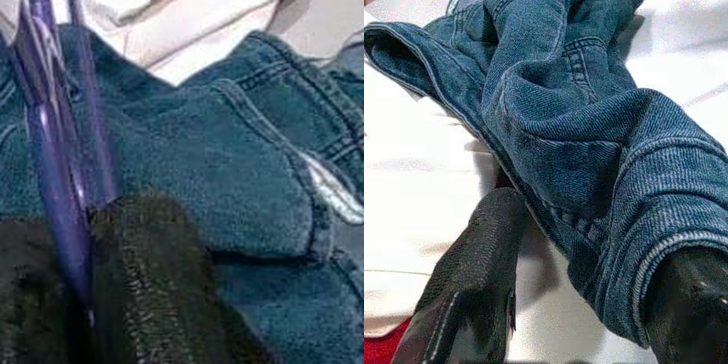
Does the camera see the spot at <188, 363> at a greater distance than the spot at <359, 259>? Return a boolean.
false

what is distance between the spot at <115, 30> and the spot at <333, 274>
In cm, please. Tell me briefly.
Best guess: 20.8 cm.

Between the spot at <228, 206> and the spot at <115, 30>, which is at greater depth? Answer in a sentence.
The spot at <115, 30> is deeper.

Out of the spot at <192, 171> and the spot at <175, 130>, which one is the farther away? Answer in a sentence.
The spot at <175, 130> is further.

More than 40 cm between the camera and the spot at <333, 274>? Return a boolean.
false

